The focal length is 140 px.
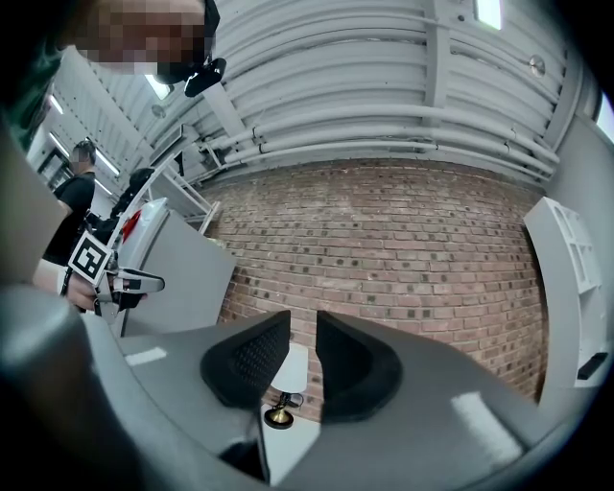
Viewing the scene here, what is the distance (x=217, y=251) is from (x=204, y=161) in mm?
1461

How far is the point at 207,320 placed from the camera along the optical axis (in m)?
0.64

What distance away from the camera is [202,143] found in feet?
4.53

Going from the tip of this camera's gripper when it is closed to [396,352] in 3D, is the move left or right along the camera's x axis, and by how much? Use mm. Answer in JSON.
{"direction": "right", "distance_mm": 47}

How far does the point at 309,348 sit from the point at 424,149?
1699 millimetres

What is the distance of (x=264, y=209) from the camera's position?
1.12 m

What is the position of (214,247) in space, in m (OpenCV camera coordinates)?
(-0.472, 0.038, 0.699)

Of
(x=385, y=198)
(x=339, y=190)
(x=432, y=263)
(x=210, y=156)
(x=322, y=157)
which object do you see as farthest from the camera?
(x=210, y=156)

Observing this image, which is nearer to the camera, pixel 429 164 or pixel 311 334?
pixel 311 334

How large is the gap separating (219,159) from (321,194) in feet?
4.23

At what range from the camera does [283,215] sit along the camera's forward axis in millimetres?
1030

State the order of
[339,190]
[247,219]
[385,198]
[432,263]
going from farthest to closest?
[247,219], [339,190], [385,198], [432,263]

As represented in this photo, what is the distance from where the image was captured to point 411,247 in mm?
677

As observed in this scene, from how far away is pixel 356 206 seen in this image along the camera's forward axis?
89.6cm

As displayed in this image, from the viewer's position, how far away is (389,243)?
72.5 cm

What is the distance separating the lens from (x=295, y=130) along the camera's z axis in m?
1.17

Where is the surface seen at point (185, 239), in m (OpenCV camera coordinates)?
(-0.519, -0.006, 0.537)

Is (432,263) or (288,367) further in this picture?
(432,263)

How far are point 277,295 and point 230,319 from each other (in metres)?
0.34

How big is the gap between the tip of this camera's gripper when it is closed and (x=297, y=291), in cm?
67.2

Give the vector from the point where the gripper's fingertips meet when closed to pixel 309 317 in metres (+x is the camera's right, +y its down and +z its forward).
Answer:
(0.033, 0.324, 0.555)

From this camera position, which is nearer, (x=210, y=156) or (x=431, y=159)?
(x=431, y=159)

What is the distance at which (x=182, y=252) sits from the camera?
0.52 metres

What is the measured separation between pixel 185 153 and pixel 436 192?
2.49m

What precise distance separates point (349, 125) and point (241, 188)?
1.22 m

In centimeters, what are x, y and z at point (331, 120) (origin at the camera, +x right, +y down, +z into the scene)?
(24.7, -108.8, 108.6)

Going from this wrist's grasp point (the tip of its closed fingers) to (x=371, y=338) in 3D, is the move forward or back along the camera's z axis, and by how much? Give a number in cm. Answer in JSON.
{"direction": "back", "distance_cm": 4.5}
